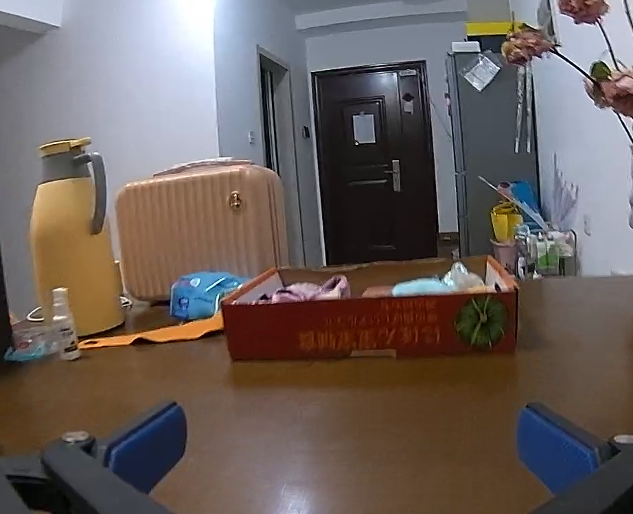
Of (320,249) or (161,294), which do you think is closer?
(161,294)

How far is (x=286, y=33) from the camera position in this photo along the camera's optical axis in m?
4.50

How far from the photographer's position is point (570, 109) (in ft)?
6.86

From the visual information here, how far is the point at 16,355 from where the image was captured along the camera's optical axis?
623 mm

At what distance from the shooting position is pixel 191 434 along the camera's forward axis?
403 mm

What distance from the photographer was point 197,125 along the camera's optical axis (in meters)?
3.12

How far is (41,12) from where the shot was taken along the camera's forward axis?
3.12 meters

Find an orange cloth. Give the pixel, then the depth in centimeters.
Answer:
[160, 333], 71.4 centimeters

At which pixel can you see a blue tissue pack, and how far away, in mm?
(201, 290), 784 mm

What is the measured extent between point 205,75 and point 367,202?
2425mm

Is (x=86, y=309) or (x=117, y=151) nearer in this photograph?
(x=86, y=309)

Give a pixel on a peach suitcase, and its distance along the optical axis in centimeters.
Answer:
(201, 230), 88.7 centimeters

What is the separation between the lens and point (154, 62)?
3133 millimetres

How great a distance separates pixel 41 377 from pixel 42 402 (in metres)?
0.09

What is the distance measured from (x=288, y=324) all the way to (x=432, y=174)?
4.57 m

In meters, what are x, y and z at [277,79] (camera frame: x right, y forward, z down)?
(-0.367, 4.390, -1.579)

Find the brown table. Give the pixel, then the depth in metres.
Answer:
(421, 409), 0.409 metres

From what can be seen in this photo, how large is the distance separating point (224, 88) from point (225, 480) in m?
3.18

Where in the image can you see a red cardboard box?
[372, 331]

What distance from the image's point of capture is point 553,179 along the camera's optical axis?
259.5 cm

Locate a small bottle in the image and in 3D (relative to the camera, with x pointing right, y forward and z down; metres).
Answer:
(62, 314), at (-0.342, 0.625, 0.072)

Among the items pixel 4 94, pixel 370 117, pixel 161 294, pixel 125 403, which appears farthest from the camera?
pixel 370 117

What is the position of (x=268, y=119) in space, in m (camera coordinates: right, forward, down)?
(-0.410, 4.213, -1.161)
